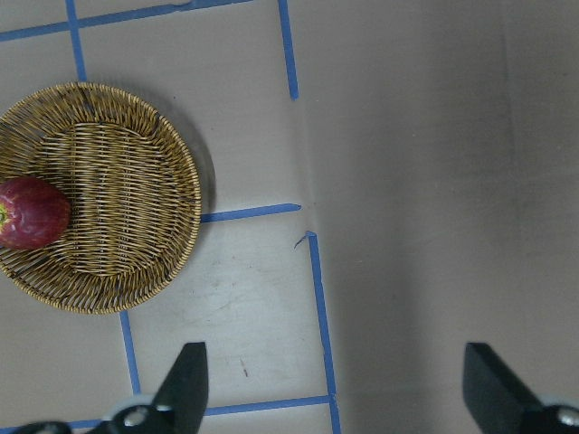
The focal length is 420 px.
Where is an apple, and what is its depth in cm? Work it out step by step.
Pixel: (34, 208)
Edges: (35, 177), (35, 248)
Size in the image = 248 - 177 = 71 px
True size ≈ 7.6 cm
Distance from the camera = focal length · true size / size in the image = 420 · 7.6 / 71 = 45.0 cm
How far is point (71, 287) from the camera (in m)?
0.49
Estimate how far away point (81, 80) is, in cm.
47.7
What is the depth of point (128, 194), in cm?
48.1
